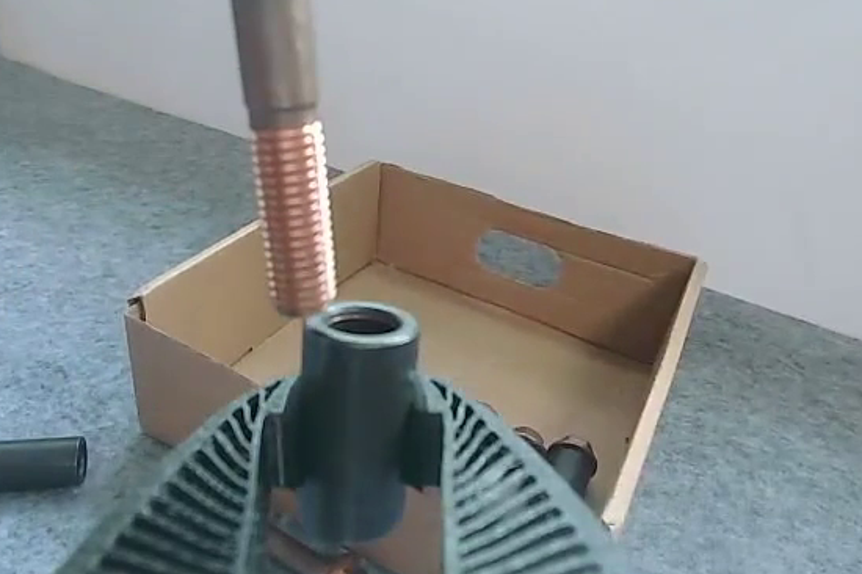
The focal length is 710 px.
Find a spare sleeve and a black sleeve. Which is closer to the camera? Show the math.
Spare sleeve: pixel (30, 465), depth ≈ 25.4 cm
Black sleeve: pixel (353, 358), depth ≈ 10.6 cm
Comparison: 10.6 < 25.4
Closer: black sleeve
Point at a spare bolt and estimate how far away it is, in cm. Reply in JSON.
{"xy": [320, 570], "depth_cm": 23.6}
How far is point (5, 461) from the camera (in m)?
0.253
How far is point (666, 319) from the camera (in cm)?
36.4
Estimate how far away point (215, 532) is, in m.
0.087
